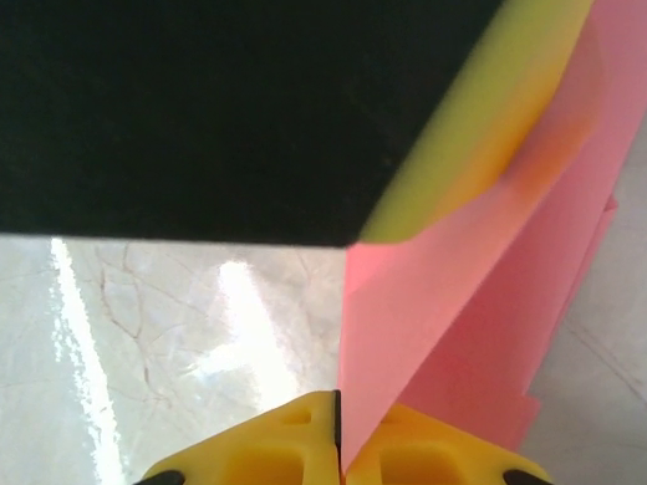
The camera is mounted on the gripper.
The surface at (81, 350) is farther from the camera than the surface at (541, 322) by 40 millimetres.
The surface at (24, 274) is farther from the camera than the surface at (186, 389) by 25 millimetres.
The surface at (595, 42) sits 96 millimetres from the camera.
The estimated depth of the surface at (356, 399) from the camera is 86 millimetres.
